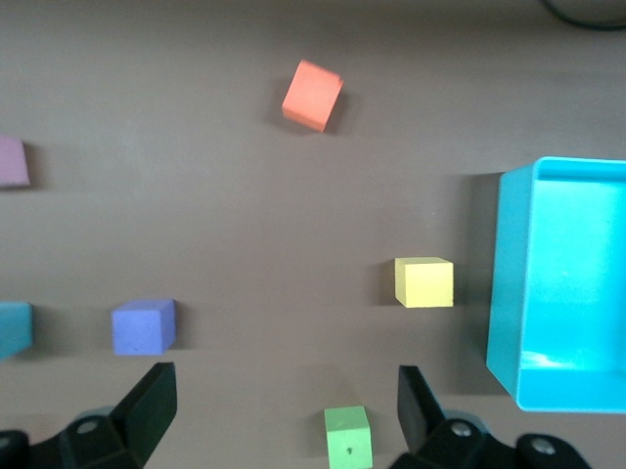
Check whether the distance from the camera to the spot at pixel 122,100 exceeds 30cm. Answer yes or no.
Yes.
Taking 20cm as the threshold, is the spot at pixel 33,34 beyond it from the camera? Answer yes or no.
Yes.
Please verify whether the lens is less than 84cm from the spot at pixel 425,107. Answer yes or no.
Yes.
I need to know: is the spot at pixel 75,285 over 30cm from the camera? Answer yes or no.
Yes.
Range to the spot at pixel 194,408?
Measured from the camera, the spot at pixel 194,408 is 56.6cm away.
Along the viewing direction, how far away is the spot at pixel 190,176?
The depth of the spot at pixel 190,176 is 53.6cm.
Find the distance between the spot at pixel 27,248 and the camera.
In camera coordinates, the spot at pixel 27,248 has a depth of 53.9cm.
